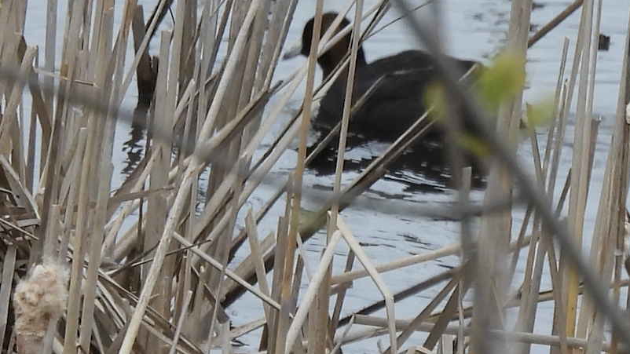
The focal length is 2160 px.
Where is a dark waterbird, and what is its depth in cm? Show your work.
Position in the image: (375, 94)
Edges: (302, 36), (441, 153)
Size in the image = √((441 - 302)² + (153 - 36)²) = 182 px
Actual size ≈ 27.4 cm
Depth = focal length × actual size / size in the image = 2160 × 27.4 / 182 = 325.2 cm
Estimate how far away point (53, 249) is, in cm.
130.0
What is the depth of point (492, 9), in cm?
380.8
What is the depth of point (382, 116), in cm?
323.3
